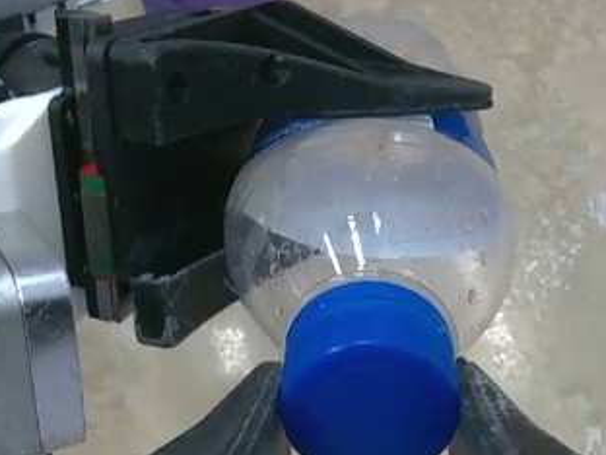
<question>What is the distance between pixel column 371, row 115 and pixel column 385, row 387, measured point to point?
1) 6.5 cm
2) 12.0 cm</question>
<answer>2</answer>
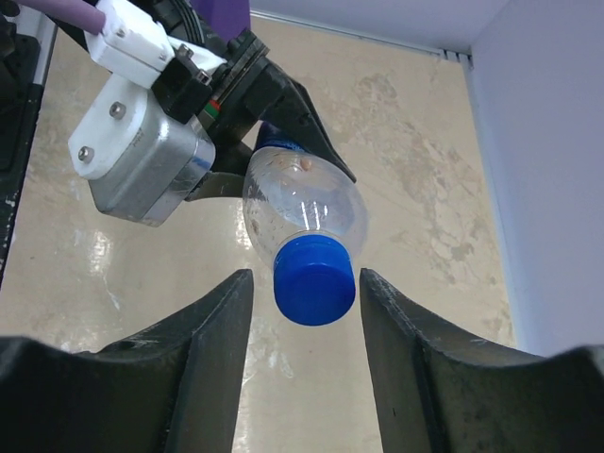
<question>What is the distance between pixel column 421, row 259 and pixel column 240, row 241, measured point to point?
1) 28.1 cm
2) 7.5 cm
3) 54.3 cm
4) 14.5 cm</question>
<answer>1</answer>
